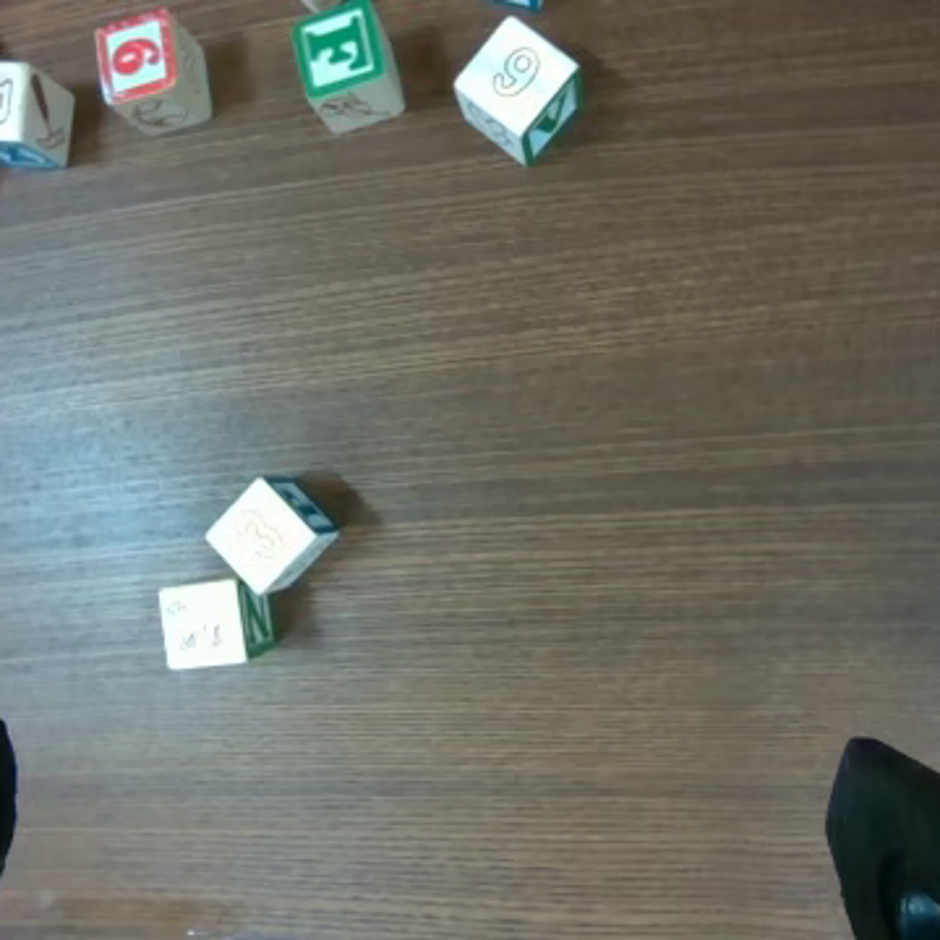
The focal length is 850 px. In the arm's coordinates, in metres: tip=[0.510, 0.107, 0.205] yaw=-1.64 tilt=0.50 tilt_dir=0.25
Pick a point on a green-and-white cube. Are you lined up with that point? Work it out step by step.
Green-and-white cube: at (218, 622)
Going straight down, the gripper lands at: (529, 591)
Gap right in the image ≈ -0.107 m
Gap up in the image ≈ -0.010 m
Image right, in the arm's axes = (cos(yaw), sin(yaw)) = (cos(-1.64), sin(-1.64)) = (-0.069, -0.998)
Image up, in the arm's axes = (-sin(yaw), cos(yaw)) = (0.998, -0.069)
Move = gap right * image right + gap up * image up = -0.107 * (-0.069, -0.998) + (-0.010) * (0.998, -0.069) = (-0.003, 0.107) m
Goal = tip + move = (0.510, 0.107) + (-0.003, 0.107) = (0.507, 0.214) m
Distance to move = sqrt((-0.003)^2 + 0.107^2) = 0.107 m
Lined up (within 0.02 m)? 0.107 >= 0.02, so no
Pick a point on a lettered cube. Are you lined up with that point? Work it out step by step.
Lettered cube: at (155, 77)
Going straight down, the gripper lands at: (529, 591)
Gap right in the image ≈ -0.132 m
Gap up in the image ≈ 0.185 m
Image right, in the arm's axes = (cos(yaw), sin(yaw)) = (cos(-1.64), sin(-1.64)) = (-0.069, -0.998)
Image up, in the arm's axes = (-sin(yaw), cos(yaw)) = (0.998, -0.069)
Move = gap right * image right + gap up * image up = -0.132 * (-0.069, -0.998) + 0.185 * (0.998, -0.069) = (0.194, 0.119) m
Goal = tip + move = (0.510, 0.107) + (0.194, 0.119) = (0.704, 0.226) m
Distance to move = sqrt(0.194^2 + 0.119^2) = 0.228 m
Lined up (within 0.02 m)? 0.228 >= 0.02, so no
